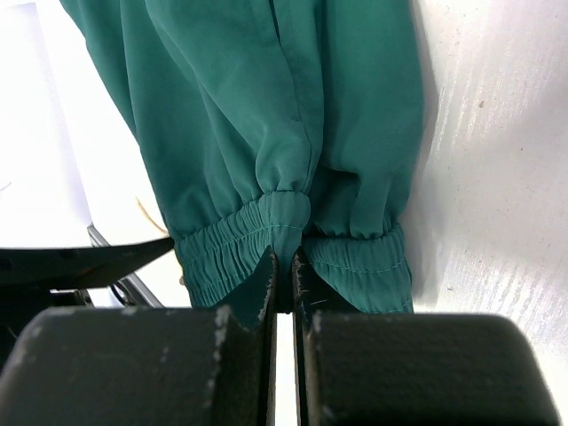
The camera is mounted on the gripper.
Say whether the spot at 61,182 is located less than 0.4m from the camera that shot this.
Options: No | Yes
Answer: No
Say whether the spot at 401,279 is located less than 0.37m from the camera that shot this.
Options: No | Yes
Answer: Yes
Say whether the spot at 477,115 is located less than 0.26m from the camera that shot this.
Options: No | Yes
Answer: Yes
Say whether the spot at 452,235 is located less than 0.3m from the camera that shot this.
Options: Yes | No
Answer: Yes
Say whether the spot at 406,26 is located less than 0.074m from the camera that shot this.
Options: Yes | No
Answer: No
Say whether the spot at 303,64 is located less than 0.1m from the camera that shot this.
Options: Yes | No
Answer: No
